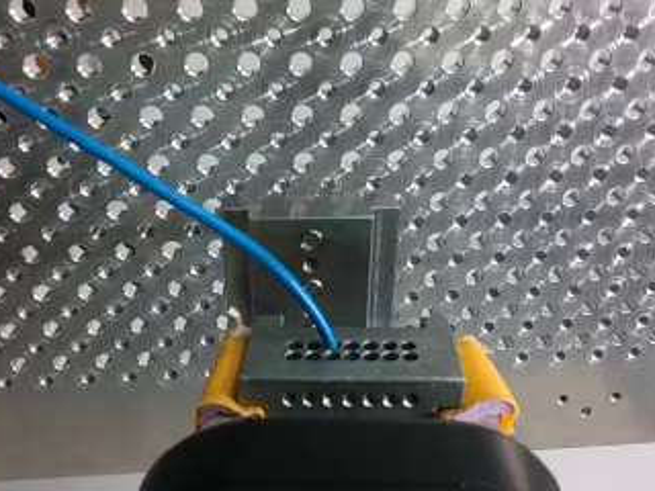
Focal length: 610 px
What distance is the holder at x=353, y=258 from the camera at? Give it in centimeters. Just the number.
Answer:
14.4
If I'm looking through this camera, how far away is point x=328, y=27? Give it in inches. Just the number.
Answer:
9.4
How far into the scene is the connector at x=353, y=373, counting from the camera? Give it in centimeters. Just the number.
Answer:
11.2
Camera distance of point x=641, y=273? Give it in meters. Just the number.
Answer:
0.298
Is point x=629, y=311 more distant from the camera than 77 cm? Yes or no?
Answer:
no
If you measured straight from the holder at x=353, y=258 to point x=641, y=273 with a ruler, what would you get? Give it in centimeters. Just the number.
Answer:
21.4
